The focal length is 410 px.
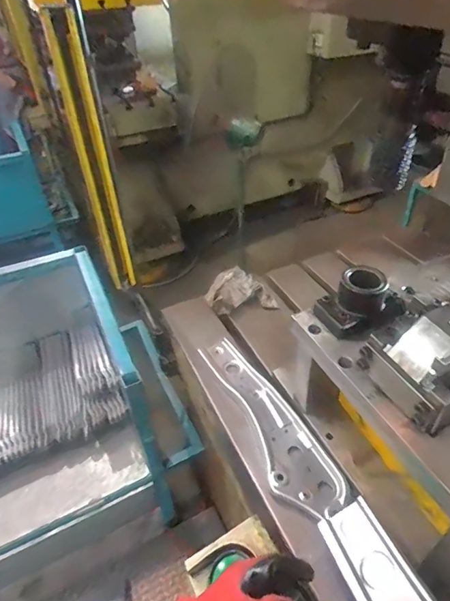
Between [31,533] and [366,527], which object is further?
[31,533]

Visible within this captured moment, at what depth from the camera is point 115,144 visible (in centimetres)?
247.2

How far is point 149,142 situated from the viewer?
2.652 m

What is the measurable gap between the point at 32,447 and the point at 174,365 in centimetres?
48.5

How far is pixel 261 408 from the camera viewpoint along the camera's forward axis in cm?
79.1

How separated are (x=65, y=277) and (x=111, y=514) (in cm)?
73.2

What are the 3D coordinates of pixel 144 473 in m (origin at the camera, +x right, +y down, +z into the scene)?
(-0.223, 0.479, 1.149)

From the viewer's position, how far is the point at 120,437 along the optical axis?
1.254 m

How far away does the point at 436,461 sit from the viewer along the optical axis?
1.766 ft

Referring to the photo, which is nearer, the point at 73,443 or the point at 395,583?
the point at 395,583

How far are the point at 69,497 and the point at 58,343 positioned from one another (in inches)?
21.94

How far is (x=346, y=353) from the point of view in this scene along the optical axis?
605 mm

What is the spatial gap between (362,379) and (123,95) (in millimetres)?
2550

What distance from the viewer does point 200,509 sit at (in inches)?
55.10

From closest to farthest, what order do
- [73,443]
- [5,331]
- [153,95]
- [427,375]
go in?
[427,375], [73,443], [5,331], [153,95]

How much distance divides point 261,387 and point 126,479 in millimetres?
566

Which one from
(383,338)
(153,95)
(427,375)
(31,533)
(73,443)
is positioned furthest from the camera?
(153,95)

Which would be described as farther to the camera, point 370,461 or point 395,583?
point 370,461

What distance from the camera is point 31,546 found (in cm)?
105.7

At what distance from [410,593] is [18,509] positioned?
1.008m

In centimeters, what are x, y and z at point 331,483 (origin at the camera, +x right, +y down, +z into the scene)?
(18.0, 30.7, 68.1)

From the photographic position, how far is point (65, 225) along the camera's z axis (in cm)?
270.7

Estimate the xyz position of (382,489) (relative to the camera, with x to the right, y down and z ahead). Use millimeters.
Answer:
(255, 304, 650)
